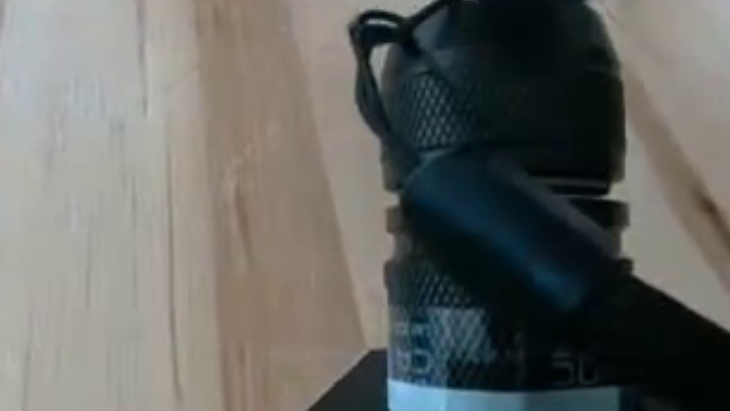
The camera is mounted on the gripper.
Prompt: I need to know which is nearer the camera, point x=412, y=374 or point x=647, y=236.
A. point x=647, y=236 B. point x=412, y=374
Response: B

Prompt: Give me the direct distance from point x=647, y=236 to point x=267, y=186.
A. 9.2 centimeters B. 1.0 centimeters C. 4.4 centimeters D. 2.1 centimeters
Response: A

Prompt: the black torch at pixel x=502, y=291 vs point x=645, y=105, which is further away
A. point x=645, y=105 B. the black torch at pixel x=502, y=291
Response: A

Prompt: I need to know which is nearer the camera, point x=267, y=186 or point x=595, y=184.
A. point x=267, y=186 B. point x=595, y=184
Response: B

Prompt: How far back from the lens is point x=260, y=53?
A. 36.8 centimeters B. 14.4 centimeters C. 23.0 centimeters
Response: C

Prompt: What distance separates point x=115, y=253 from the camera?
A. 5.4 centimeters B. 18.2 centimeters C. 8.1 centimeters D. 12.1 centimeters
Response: B

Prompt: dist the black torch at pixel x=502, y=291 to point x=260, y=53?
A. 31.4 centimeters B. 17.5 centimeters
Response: B

